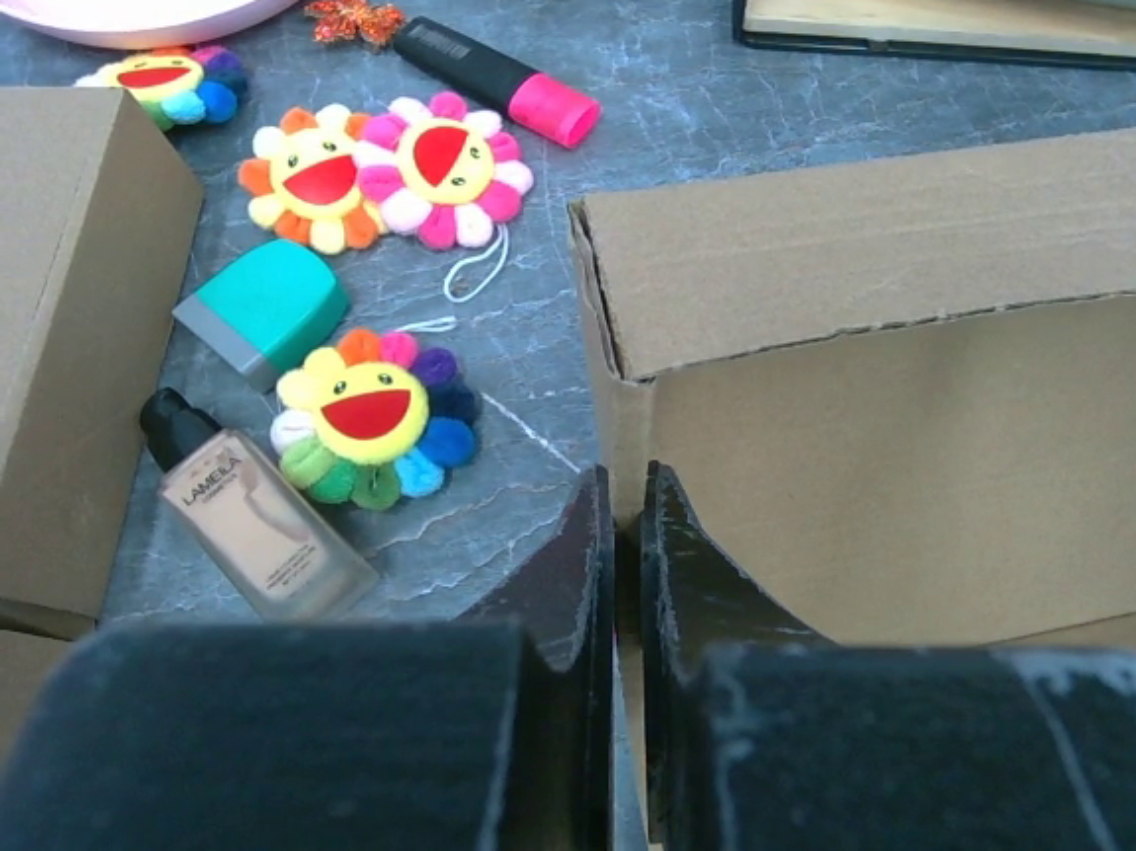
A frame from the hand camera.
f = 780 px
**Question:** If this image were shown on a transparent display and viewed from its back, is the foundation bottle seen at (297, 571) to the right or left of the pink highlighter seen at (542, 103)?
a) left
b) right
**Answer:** b

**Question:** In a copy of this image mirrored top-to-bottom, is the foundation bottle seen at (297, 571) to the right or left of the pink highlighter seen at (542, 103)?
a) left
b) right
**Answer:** a

